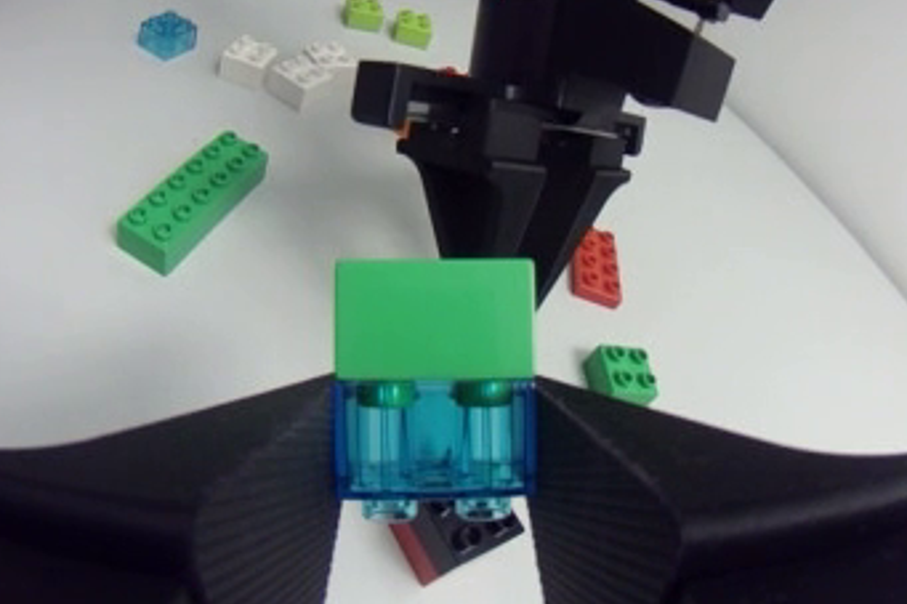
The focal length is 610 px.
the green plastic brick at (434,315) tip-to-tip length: 3.3 centimeters
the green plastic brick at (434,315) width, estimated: 1.9 centimeters
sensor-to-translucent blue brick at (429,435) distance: 9.5 centimeters
